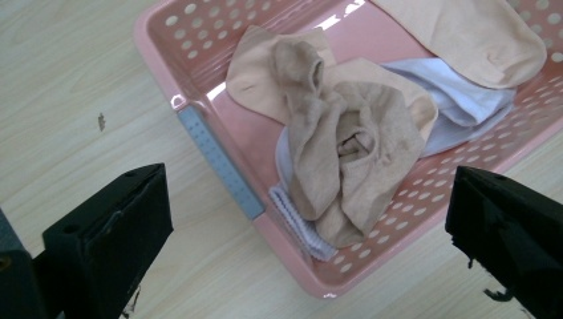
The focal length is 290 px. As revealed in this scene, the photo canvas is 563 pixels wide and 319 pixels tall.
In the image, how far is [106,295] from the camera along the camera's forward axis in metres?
0.06

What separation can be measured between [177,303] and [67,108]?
0.652 ft

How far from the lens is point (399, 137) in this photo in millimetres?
210

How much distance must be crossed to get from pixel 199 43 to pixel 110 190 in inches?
7.45

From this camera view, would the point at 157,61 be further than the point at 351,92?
No

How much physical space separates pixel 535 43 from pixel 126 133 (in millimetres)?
370

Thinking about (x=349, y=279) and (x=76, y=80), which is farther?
(x=76, y=80)

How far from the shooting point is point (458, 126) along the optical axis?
0.793ft

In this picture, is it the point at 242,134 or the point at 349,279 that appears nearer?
the point at 349,279

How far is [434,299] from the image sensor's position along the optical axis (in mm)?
250

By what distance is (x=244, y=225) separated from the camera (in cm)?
25.2

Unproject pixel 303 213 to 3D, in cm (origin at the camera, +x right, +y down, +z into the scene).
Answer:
(1.6, 3.8, 20.7)

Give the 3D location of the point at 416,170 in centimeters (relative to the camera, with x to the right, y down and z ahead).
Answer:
(11.8, 1.0, 25.1)

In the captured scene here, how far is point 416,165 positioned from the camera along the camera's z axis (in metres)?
0.25

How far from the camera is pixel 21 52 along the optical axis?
0.26 metres

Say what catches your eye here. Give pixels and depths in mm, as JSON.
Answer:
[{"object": "crumpled beige sock", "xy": [345, 142], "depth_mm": 226}, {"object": "white ribbed sock", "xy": [299, 225], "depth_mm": 212}]

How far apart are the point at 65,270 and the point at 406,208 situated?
0.652 feet

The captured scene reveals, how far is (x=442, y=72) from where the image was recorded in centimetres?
25.3
